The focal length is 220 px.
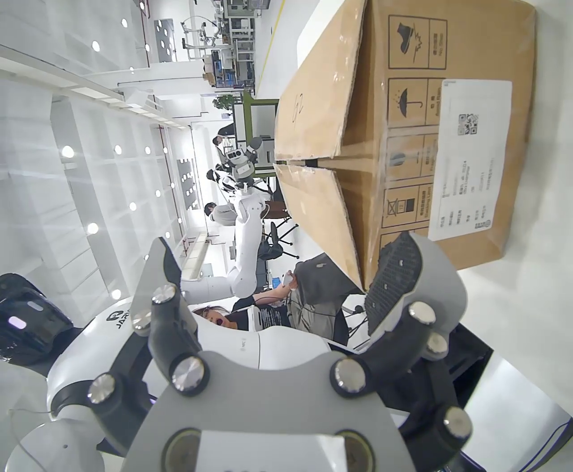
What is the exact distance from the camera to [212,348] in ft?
1.62

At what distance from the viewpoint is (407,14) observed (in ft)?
0.40

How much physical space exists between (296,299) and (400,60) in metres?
1.13

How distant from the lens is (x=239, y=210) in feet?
2.38

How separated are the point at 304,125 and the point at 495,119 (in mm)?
175

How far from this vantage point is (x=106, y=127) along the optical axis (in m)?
4.93

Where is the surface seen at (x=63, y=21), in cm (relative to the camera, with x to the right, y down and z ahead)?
(-395.6, -386.3, 339.9)

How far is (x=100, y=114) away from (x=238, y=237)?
6.28 meters

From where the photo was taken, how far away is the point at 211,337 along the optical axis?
0.52m

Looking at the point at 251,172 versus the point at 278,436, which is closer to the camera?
the point at 278,436

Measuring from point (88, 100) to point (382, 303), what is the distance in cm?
676.3

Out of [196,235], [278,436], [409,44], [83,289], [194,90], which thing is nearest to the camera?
[278,436]

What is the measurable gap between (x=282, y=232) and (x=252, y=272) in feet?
9.97

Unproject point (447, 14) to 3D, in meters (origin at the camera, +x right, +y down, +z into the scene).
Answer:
(0.117, -0.146, 0.126)

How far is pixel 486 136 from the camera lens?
0.16 m

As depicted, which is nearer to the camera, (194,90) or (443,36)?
(443,36)

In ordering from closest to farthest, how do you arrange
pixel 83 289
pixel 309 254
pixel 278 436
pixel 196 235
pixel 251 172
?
pixel 278 436 → pixel 251 172 → pixel 309 254 → pixel 83 289 → pixel 196 235

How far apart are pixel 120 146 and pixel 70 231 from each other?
2490 millimetres

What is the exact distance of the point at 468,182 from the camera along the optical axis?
17.2 centimetres

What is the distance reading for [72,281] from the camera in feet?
12.85

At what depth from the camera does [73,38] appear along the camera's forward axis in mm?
3679

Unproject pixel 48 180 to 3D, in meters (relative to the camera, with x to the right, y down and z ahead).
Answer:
(-4.190, -0.871, 3.696)

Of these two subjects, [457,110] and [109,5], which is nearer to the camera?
[457,110]
